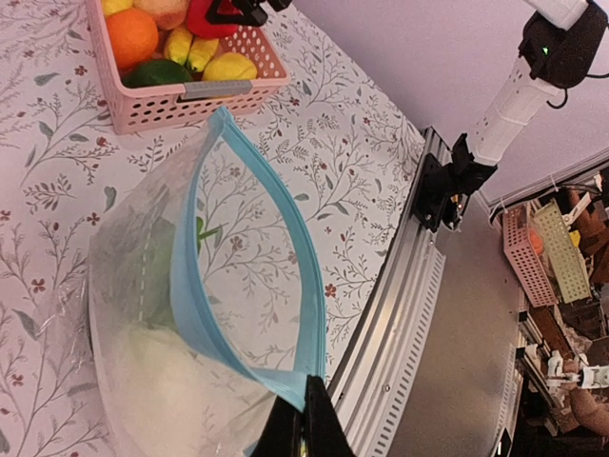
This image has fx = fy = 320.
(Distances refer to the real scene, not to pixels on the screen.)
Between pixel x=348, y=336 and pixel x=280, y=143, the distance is 0.269 m.
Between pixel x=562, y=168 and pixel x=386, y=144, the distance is 0.490 m.
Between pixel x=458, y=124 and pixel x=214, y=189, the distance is 0.640 m.
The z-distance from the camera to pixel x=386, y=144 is 0.587 m.
